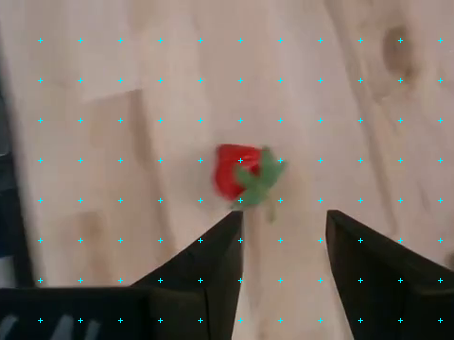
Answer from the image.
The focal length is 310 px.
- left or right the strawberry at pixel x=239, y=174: Left
